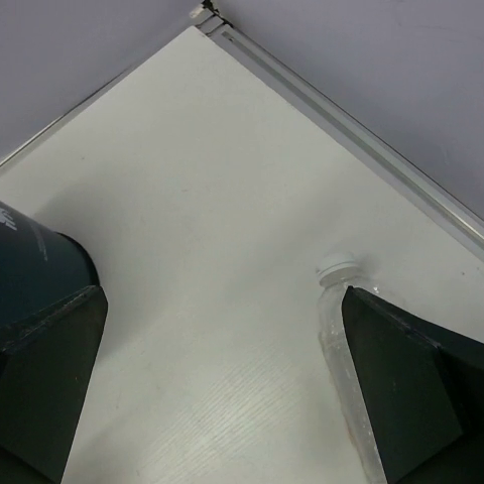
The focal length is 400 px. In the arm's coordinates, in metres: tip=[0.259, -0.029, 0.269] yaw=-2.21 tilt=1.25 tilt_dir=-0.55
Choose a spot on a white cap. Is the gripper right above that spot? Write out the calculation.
White cap: at (340, 264)
Where the gripper would land: (297, 360)
Offset right in the picture ≈ 0.049 m
Offset up in the picture ≈ 0.079 m
Picture right, in the arm's axes = (cos(yaw), sin(yaw)) = (cos(-2.21), sin(-2.21)) = (-0.597, -0.803)
Picture up, in the arm's axes = (-sin(yaw), cos(yaw)) = (0.803, -0.597)
Move = offset right · picture right + offset up · picture up = 0.049 · (-0.597, -0.803) + 0.079 · (0.803, -0.597) = (0.034, -0.087) m
Goal = tip + move = (0.259, -0.029) + (0.034, -0.087) = (0.293, -0.116) m
Distance to move = √(0.034² + (-0.087)²) = 0.093 m
Lined up (within 0.02 m)? 0.093 ≥ 0.02, so no
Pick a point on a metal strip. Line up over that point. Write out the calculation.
Metal strip: at (441, 207)
Where the gripper would land: (297, 360)
Offset right in the picture ≈ 0.162 m
Offset up in the picture ≈ 0.157 m
Picture right, in the arm's axes = (cos(yaw), sin(yaw)) = (cos(-2.21), sin(-2.21)) = (-0.597, -0.803)
Picture up, in the arm's axes = (-sin(yaw), cos(yaw)) = (0.803, -0.597)
Move = offset right · picture right + offset up · picture up = 0.162 · (-0.597, -0.803) + 0.157 · (0.803, -0.597) = (0.029, -0.224) m
Goal = tip + move = (0.259, -0.029) + (0.029, -0.224) = (0.288, -0.253) m
Distance to move = √(0.029² + (-0.224)²) = 0.226 m
Lined up already (within 0.02 m)? 0.226 ≥ 0.02, so no
